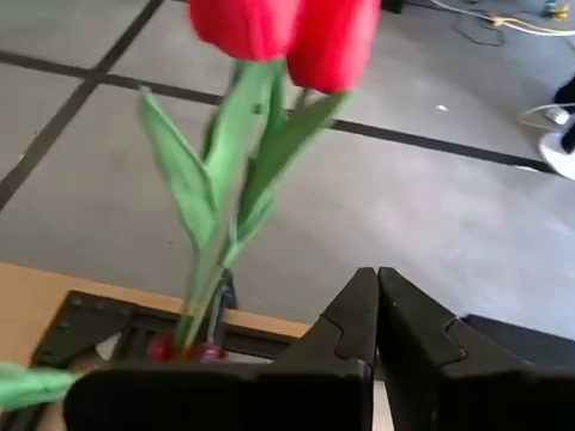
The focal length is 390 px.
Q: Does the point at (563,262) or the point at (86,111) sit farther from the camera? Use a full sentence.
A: Of the point at (563,262) and the point at (86,111), the more distant from the viewpoint is the point at (86,111).
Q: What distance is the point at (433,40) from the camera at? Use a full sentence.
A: The camera sees the point at (433,40) at a depth of 2.14 m.
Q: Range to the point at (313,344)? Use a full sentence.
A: Along the camera's viewing axis, the point at (313,344) is 0.06 m out.
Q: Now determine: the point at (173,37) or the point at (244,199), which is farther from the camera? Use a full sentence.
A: When the point at (173,37) and the point at (244,199) are compared by camera distance, the farther is the point at (173,37).
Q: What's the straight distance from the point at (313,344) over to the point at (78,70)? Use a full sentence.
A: The segment joining the point at (313,344) and the point at (78,70) has a length of 2.03 m.
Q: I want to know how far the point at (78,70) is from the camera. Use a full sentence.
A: The estimated depth of the point at (78,70) from the camera is 1.77 m.
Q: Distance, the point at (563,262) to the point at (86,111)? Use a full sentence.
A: distance from the point at (563,262) to the point at (86,111) is roughly 1.90 m
